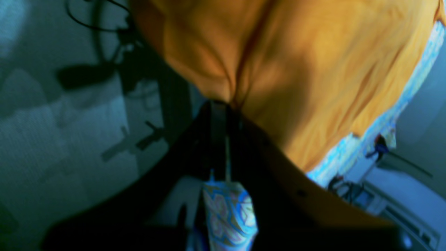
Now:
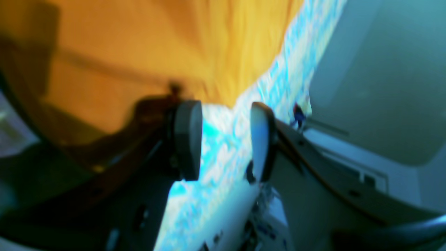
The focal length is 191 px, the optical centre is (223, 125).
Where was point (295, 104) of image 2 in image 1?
[378, 135]
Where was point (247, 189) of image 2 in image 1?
hidden
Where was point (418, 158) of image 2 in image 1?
out of view
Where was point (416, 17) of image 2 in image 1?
out of view
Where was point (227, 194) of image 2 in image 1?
hidden
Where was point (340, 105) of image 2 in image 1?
[431, 145]
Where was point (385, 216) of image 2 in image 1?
on the gripper
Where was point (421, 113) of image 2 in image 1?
out of view
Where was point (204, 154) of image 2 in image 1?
[330, 155]
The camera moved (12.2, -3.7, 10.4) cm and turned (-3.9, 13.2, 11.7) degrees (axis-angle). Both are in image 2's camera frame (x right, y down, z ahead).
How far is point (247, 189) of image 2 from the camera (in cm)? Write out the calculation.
In image 1: hidden, so can't triangulate
Depth by eye: about 59.9 cm
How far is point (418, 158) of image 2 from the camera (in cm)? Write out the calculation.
In image 1: out of view, so can't triangulate
Depth by eye: about 63.8 cm
